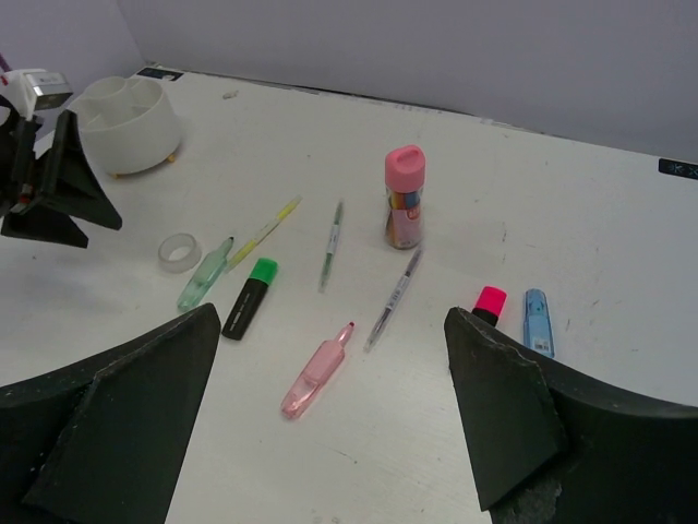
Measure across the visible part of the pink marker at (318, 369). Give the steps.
True size: about 11.7 cm
Endpoints: (285, 415), (354, 323)
Size in pixels = sqrt((354 - 285)^2 + (415 - 323)^2) = 115 px
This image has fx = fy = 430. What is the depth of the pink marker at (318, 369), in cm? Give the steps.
Distance from the camera = focal length * true size / size in pixels = 430 * 11.7 / 115 = 43.7 cm
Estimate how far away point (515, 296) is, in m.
0.470
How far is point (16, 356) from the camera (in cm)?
47.8
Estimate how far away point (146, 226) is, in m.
0.596
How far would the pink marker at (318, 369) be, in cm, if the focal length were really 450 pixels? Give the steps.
Distance from the camera = focal length * true size / size in pixels = 450 * 11.7 / 115 = 45.8 cm
